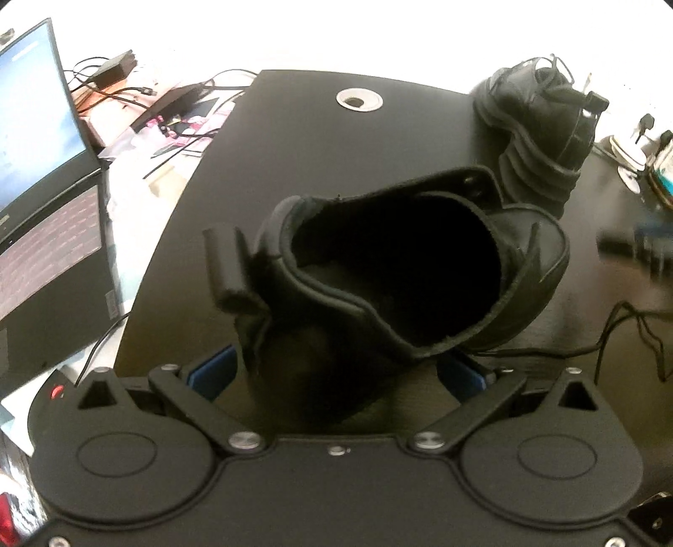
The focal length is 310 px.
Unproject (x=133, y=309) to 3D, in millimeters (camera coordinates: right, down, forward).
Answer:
(-166, 30, 217)

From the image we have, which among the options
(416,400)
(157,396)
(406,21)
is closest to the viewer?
(157,396)

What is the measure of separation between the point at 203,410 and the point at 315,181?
24.8cm

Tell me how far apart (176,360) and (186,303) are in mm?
46

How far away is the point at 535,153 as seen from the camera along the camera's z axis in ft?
0.81

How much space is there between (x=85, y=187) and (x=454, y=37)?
1.763 feet

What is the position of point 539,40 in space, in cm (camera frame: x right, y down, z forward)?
(29.8, -34.0, 29.0)

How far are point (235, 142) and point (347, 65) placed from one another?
224 millimetres

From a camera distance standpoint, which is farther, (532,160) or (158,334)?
(532,160)

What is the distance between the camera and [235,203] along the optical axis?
27.1 cm

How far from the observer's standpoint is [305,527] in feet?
0.12

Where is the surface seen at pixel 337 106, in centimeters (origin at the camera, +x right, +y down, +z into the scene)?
(0.1, -20.5, 35.0)

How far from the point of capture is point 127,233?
0.892 feet

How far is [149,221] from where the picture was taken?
0.29 meters

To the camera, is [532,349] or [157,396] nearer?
[157,396]

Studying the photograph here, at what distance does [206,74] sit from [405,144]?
0.35 metres

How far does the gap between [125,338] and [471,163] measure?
1.238 feet

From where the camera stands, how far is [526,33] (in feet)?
0.95

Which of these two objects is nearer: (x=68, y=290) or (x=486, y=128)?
(x=68, y=290)

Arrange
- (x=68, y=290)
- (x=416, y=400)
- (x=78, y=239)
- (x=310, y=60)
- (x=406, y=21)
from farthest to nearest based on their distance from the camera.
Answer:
(x=310, y=60) > (x=406, y=21) > (x=78, y=239) > (x=68, y=290) > (x=416, y=400)

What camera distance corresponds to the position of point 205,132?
36.1 cm

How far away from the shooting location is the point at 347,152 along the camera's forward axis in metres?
0.31

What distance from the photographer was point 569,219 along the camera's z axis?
0.931ft
